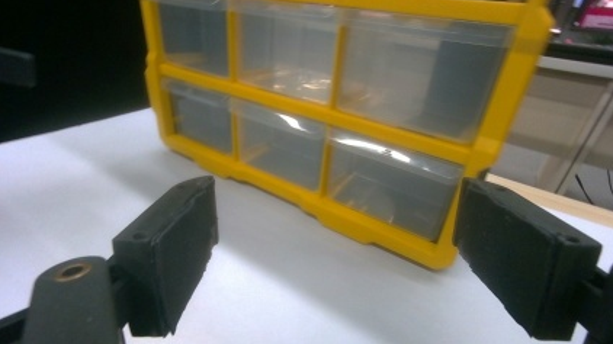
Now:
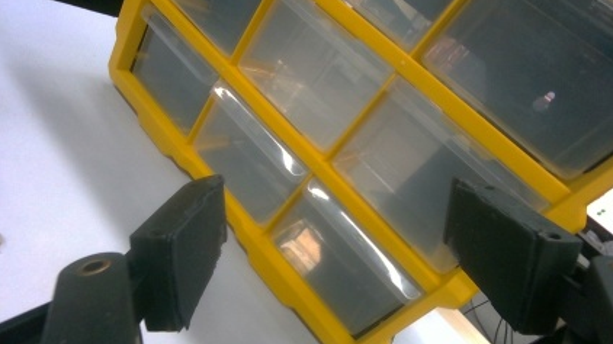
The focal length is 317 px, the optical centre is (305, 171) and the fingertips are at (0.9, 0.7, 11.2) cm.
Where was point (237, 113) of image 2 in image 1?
[253, 113]
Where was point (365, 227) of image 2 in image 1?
[388, 141]
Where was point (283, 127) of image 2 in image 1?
[286, 102]
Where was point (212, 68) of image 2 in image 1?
[222, 93]
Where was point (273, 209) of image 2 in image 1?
[319, 173]
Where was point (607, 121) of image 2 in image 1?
out of view
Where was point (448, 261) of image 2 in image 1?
[472, 131]
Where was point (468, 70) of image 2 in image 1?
out of view
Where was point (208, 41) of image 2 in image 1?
[211, 77]
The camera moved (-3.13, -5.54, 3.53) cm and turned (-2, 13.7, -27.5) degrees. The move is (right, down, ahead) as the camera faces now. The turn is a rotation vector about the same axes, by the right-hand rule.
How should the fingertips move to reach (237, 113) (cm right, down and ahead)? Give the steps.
In image 1: (253, 113)
Lens distortion: small
Corrected for the turn = (253, 113) rotated by (2, -13.7, 27.5) degrees = (212, 61)
Shift in y = 61 - 113 = -52 px
Pixels from centre = 61 - 171 = -110 px
Depth = (focal length · move down - pixels from centre · move ahead) / shift = (317 · (-5.54) - (-110) · 3.53) / (-52) = (-1756.18 - (-388.3)) / (-52) = -1367.88 / (-52) = 26.3 cm
Right of the camera = (x - centre x) · depth / focal length = (237 - 305) · 26.3 / 317 = -5.6 cm
Down from the camera = (y - centre y) · depth / focal length = (113 - 171) · 26.3 / 317 = -4.8 cm
Offset = (right, down, depth) - fingertips = (-5.6, -4.8, 26.3) - (0.9, 0.7, 11.2) = (-6.5, -5.5, 15.1) cm
Would closing now pinch that exact spot? no
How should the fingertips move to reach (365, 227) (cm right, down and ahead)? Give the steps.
In image 1: (388, 141)
Lens distortion: small
Corrected for the turn = (388, 141) rotated by (2, -13.7, 27.5) degrees = (320, 154)
Shift in y = 154 - 227 = -73 px
Pixels from centre = 154 - 171 = -17 px
Depth = (focal length · move down - pixels from centre · move ahead) / shift = (317 · (-5.54) - (-17) · 3.53) / (-73) = (-1756.18 - (-60.01)) / (-73) = -1696.17 / (-73) = 23.2 cm
Right of the camera = (x - centre x) · depth / focal length = (365 - 305) · 23.2 / 317 = 4.4 cm
Down from the camera = (y - centre y) · depth / focal length = (227 - 171) · 23.2 / 317 = 4.1 cm
Offset = (right, down, depth) - fingertips = (4.4, 4.1, 23.2) - (0.9, 0.7, 11.2) = (3.5, 3.4, 12.0) cm
Would closing now pinch that exact spot? no
